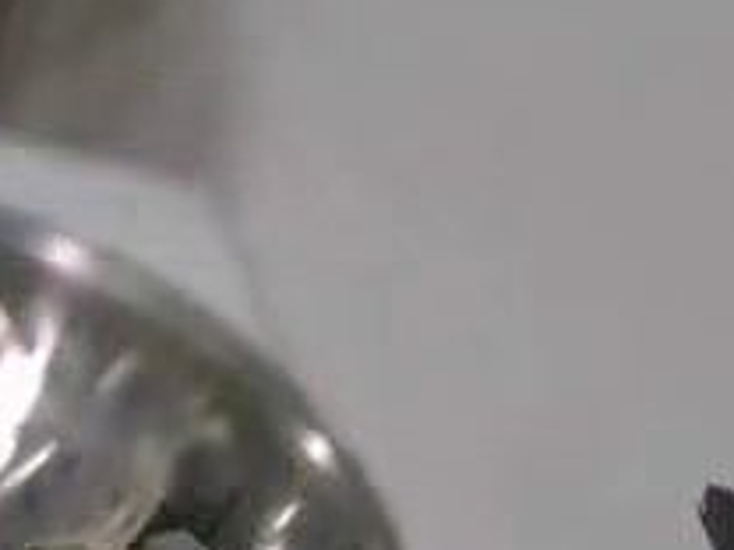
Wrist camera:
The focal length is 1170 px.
Input: How much distance separates the camera from the point at [658, 241]? In centimetres, please. Reply in plain English.
Output: Close to 55.4 cm.
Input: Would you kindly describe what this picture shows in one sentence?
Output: A shiny, rounded, reflective object fills the lower left beside a plain grey surface, with a blurry brownish area at the top left and a small dark tip at the lower right edge.
Input: what depth is the point at [202, 68] at
In centimetres, please. Reply in plain English.
Output: Estimated at 109.5 cm.
Input: Quick one: depth of the spot at [54, 414]? In centimetres, please. Reply in plain English.
Output: 43.6 cm from the camera.
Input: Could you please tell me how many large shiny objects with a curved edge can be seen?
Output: There is one large shiny object with a curved edge.
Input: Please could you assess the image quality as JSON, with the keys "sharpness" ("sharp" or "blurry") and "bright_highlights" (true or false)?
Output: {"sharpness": "blurry", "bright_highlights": true}
